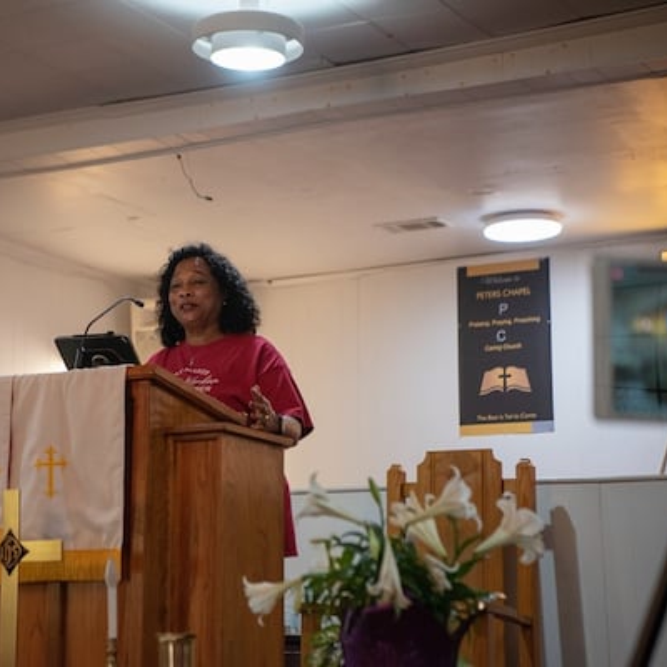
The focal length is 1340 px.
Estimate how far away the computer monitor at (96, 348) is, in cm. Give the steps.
Edges: (59, 353), (134, 347)
Actual size across the line of sight ≈ 22.2 cm
Size in pixels = √((134 − 59)² + (353 − 347)²) = 75 px
Depth = focal length × actual size / size in pixels = 1340 × 22.2 / 75 = 396.6 cm
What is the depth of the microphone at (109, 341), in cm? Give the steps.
Edges: (64, 359), (139, 359)
Actual size across the line of sight ≈ 21.9 cm
Size in pixels = 139 − 64 = 75 px
Depth = focal length × actual size / size in pixels = 1340 × 21.9 / 75 = 391.3 cm
